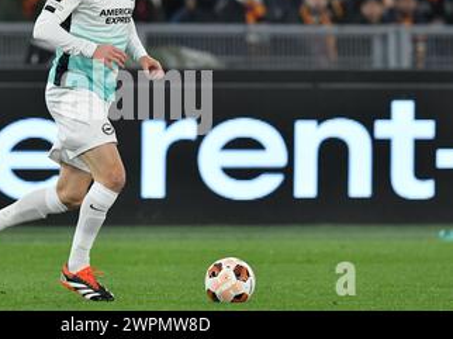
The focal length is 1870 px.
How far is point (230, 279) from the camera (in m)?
10.844
